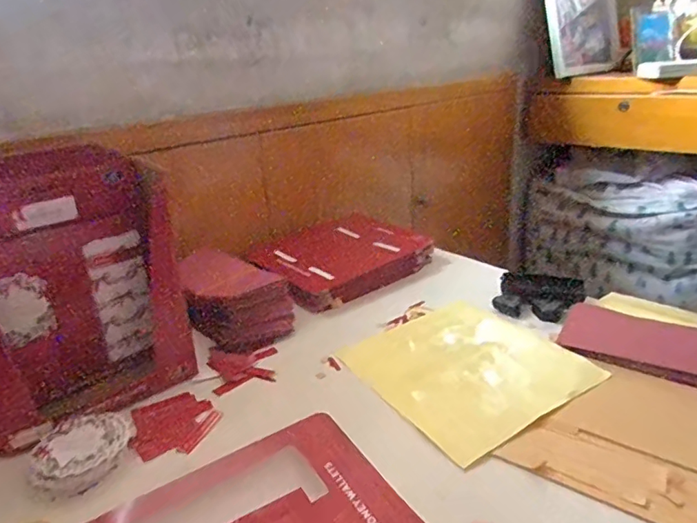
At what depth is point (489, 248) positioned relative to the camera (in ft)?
5.07

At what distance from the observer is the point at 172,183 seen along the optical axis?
71.8 centimetres

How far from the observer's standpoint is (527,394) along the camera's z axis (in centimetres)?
52.1

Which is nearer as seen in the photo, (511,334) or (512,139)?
(511,334)

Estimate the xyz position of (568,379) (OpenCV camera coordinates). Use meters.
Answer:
(0.230, 0.124, 0.534)

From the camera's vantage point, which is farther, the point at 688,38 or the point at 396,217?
the point at 688,38

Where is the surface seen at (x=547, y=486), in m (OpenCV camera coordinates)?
(0.164, 0.185, 0.419)

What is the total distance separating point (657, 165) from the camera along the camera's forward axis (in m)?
1.30

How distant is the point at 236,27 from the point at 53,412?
1.973ft

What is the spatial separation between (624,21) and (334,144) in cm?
96.6

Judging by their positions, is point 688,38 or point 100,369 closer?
point 100,369

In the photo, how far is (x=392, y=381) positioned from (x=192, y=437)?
21.5 cm

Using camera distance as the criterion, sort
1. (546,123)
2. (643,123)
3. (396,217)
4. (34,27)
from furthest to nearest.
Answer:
(546,123)
(643,123)
(396,217)
(34,27)

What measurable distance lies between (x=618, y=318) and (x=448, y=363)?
0.23 m

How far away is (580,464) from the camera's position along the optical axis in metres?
0.43

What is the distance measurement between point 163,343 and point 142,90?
0.40 meters

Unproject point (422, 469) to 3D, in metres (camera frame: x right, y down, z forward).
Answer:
(0.066, 0.184, 0.446)

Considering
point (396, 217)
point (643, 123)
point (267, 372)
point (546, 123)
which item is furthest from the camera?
point (546, 123)

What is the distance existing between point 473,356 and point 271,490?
0.29m

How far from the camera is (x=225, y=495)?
389 millimetres

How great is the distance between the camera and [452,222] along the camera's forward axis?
1.55 meters

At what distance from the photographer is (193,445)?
18.51 inches

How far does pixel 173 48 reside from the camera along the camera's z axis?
0.74 meters
